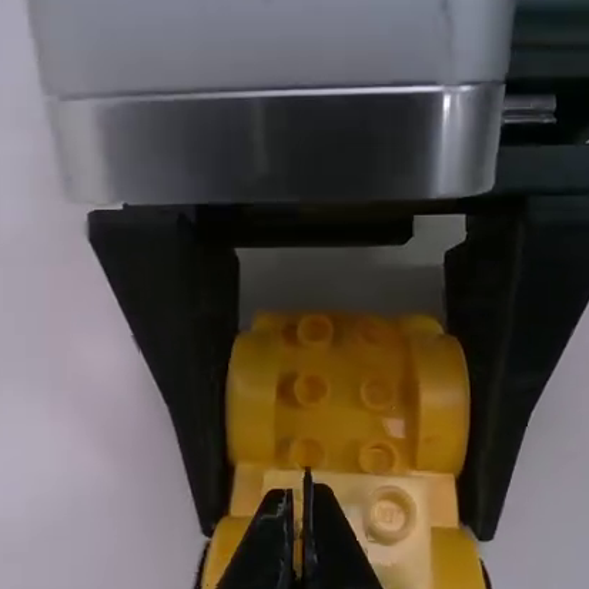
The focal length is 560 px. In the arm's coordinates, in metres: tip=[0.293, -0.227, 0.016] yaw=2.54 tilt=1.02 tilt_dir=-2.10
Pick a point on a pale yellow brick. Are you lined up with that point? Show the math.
Pale yellow brick: pixel (387, 508)
Going straight down, the gripper lands at: (318, 567)
Error right in the picture: about 0.018 m
Error up in the picture: about 0.006 m
Picture right, in the arm's axes = (cos(yaw), sin(yaw)) = (cos(2.54), sin(2.54)) = (-0.824, 0.566)
Picture up, in the arm's axes = (-sin(yaw), cos(yaw)) = (-0.566, -0.824)
Move = error right * picture right + error up * picture up = 0.018 * (-0.824, 0.566) + 0.006 * (-0.566, -0.824) = (-0.018, 0.005) m
Goal = tip + move = (0.293, -0.227) + (-0.018, 0.005) = (0.275, -0.222) m
Distance to move = sqrt((-0.018)^2 + 0.005^2) = 0.019 m
Lined up (within 0.02 m)? 0.019 < 0.02, so yes
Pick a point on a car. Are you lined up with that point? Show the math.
Car: pixel (351, 410)
Going straight down, the gripper lands at: (318, 567)
Error right in the picture: about 0.011 m
Error up in the picture: about 0.030 m
Picture right, in the arm's axes = (cos(yaw), sin(yaw)) = (cos(2.54), sin(2.54)) = (-0.824, 0.566)
Picture up, in the arm's axes = (-sin(yaw), cos(yaw)) = (-0.566, -0.824)
Move = error right * picture right + error up * picture up = 0.011 * (-0.824, 0.566) + 0.030 * (-0.566, -0.824) = (-0.026, -0.018) m
Goal = tip + move = (0.293, -0.227) + (-0.026, -0.018) = (0.267, -0.245) m
Distance to move = sqrt((-0.026)^2 + (-0.018)^2) = 0.032 m
Lined up (within 0.02 m)? 0.032 >= 0.02, so no
